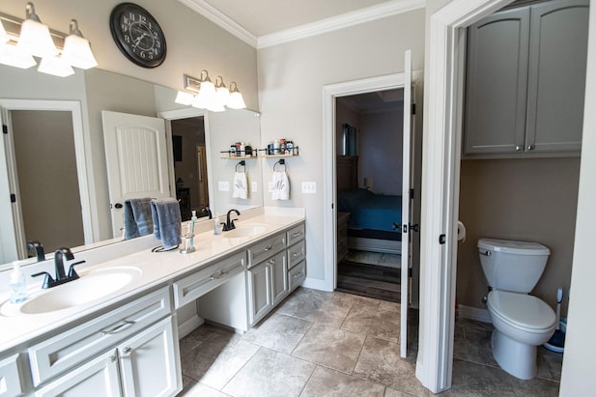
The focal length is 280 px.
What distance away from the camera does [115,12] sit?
1698mm

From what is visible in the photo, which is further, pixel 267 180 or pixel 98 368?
pixel 267 180

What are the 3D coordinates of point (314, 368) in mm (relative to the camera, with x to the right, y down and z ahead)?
(111, 1132, 1864)

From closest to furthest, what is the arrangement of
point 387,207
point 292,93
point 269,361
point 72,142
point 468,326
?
point 72,142, point 269,361, point 468,326, point 292,93, point 387,207

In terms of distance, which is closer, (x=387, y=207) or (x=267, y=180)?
(x=267, y=180)

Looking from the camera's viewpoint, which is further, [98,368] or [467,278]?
[467,278]

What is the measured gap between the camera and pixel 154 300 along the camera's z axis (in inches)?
55.3

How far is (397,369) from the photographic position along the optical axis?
1839 mm

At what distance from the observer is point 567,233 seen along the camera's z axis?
2.04 metres

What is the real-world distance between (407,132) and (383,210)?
226 centimetres

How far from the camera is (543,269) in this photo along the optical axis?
2.00 metres

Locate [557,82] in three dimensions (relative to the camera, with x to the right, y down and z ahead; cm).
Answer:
(168, -75, 178)

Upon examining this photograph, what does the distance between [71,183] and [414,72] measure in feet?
8.43

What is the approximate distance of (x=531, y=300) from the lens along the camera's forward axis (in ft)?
6.22

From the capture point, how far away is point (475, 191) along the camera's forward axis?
7.39 feet

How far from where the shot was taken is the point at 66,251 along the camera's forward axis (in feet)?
4.71

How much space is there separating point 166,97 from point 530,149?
102 inches

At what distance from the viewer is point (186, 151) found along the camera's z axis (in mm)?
2309

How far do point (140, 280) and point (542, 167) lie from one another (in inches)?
108

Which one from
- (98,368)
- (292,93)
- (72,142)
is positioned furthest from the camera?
(292,93)

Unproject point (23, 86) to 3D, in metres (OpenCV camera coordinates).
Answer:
(-1.35, -0.55, 1.38)

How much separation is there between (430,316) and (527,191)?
1.34m

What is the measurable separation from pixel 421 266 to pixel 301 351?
1.07 m
